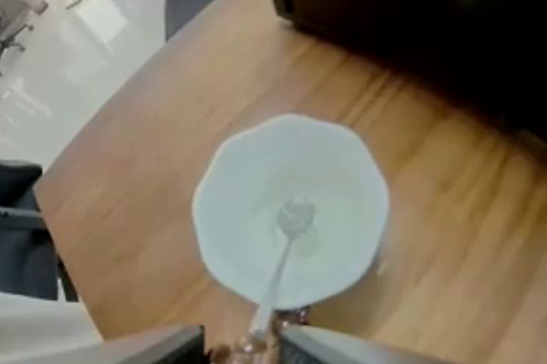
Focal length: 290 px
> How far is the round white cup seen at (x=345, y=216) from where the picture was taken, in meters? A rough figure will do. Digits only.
0.15
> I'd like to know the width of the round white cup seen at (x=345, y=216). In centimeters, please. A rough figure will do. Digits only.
10
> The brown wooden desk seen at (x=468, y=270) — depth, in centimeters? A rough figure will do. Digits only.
17
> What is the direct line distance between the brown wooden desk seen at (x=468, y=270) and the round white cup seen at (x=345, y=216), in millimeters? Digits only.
122
